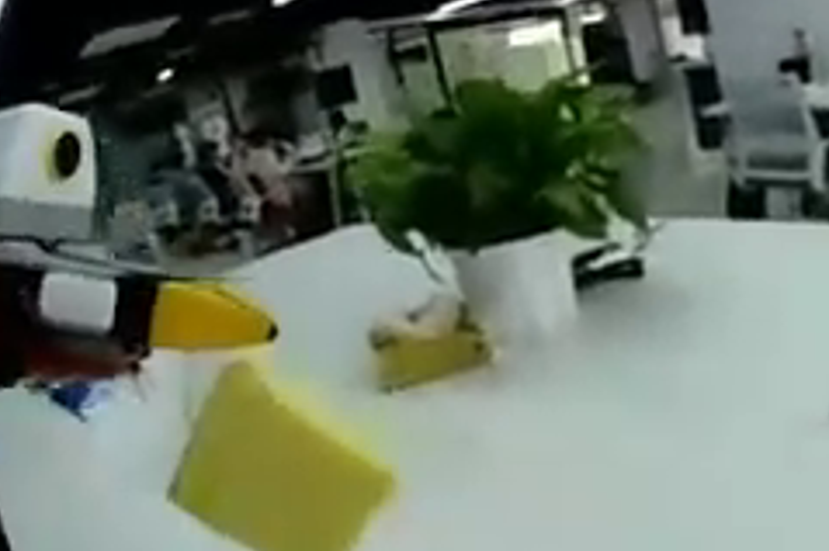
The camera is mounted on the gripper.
Considering only the image's vertical axis, the way the yellow silicone block located at column 275, row 473 lies from the potted plant is down.
The horizontal direction the yellow silicone block located at column 275, row 473 must move in the image to reach the potted plant is right.
toward the potted plant, the camera-relative depth direction for the yellow silicone block located at column 275, row 473: farther
